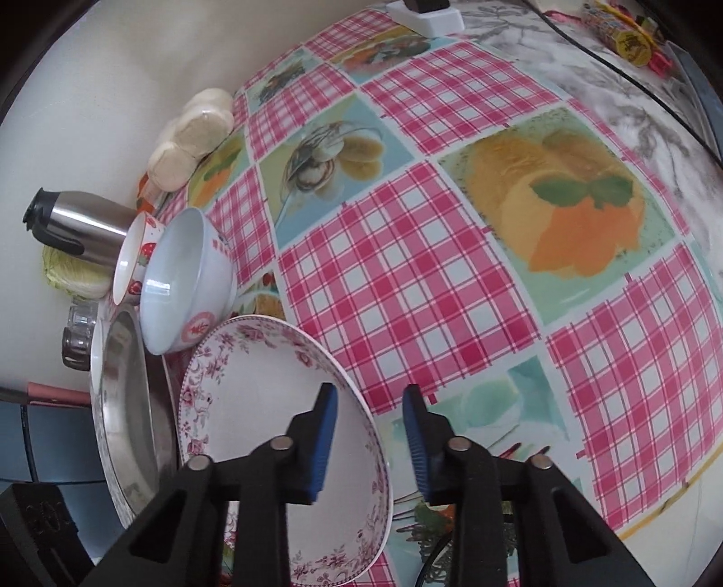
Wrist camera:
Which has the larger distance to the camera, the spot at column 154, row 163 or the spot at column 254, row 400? The spot at column 154, row 163.
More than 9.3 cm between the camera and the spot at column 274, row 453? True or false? False.
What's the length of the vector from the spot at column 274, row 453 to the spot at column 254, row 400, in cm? Approximately 11.2 cm.
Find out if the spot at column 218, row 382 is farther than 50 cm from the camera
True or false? False.
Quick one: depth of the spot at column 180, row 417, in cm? Approximately 17.5 cm.
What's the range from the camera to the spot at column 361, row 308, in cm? Approximately 15.5 cm.
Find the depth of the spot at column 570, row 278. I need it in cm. Approximately 10.9 cm.
